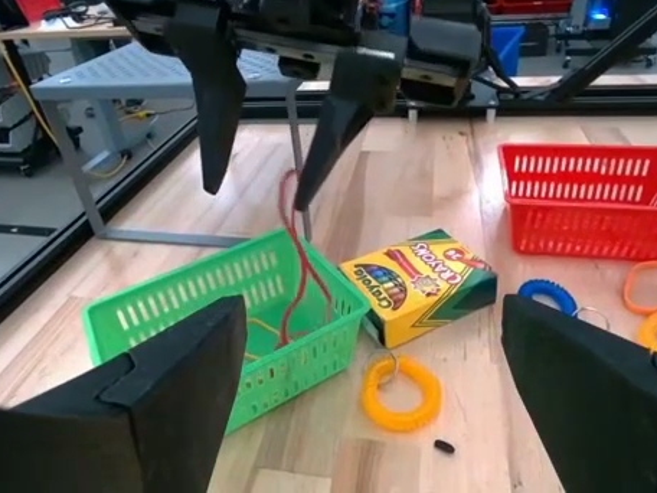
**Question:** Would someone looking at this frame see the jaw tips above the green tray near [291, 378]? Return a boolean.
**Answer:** True

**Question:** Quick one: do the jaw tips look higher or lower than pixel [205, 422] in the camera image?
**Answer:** Higher

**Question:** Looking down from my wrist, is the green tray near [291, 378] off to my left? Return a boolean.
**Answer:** True

